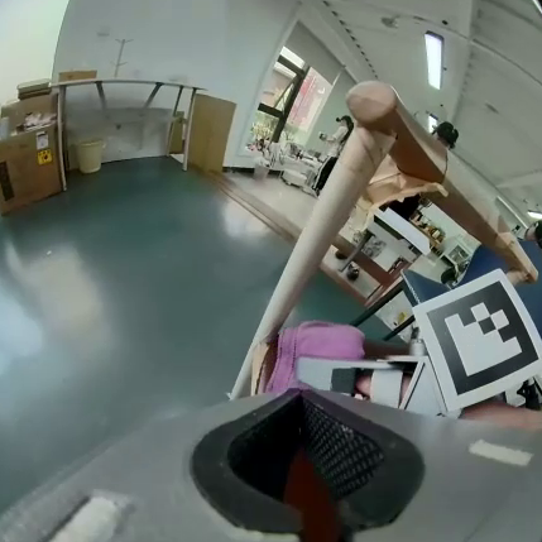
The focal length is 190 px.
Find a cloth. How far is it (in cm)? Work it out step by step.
Position in the image: (311, 339)
Edges: (276, 356), (363, 356)
Size in the image = 363 - 276 = 87 px
Actual size: about 9.1 cm
Depth = focal length * actual size / size in the image = 190 * 9.1 / 87 = 19.9 cm
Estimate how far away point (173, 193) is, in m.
1.105
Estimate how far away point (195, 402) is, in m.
0.466
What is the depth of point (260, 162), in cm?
247.8
